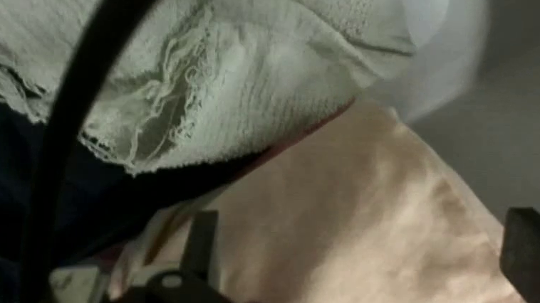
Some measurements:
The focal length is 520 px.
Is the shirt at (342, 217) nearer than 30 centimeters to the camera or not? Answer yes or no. Yes
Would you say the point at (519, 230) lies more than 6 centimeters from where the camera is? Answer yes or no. Yes
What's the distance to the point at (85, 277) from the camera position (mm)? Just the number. 109
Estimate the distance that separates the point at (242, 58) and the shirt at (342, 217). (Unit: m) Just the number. 0.086
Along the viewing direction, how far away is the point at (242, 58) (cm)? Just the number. 23.5
